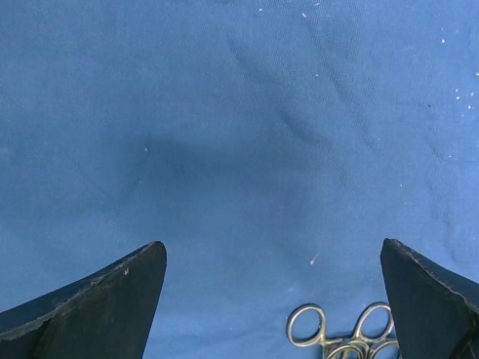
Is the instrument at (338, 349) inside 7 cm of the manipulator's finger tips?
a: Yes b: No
b: No
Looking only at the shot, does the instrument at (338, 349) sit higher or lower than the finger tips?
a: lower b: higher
a: lower
